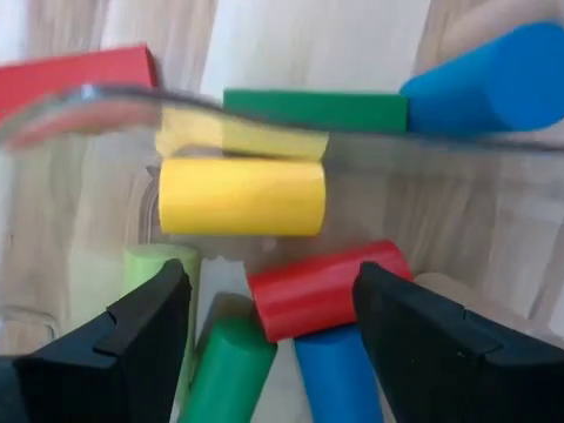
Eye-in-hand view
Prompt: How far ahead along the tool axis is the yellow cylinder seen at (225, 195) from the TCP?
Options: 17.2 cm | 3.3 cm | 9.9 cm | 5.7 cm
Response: 3.3 cm

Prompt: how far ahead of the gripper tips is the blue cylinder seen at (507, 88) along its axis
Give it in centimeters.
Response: 1.4 cm

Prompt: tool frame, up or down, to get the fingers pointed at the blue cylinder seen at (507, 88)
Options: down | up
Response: up

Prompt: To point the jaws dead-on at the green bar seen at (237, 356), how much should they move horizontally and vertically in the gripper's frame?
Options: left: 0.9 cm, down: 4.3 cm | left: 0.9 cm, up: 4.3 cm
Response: left: 0.9 cm, down: 4.3 cm

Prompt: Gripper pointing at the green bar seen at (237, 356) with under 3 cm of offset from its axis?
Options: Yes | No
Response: No

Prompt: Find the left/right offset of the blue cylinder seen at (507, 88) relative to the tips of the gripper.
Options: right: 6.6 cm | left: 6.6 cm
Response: right: 6.6 cm

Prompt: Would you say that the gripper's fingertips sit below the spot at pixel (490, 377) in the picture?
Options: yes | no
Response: no

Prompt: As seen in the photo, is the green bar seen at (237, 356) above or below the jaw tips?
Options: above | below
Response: below

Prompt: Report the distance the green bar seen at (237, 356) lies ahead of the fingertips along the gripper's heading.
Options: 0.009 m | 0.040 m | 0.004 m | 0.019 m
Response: 0.019 m

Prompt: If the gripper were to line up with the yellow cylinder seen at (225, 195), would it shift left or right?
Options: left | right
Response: left

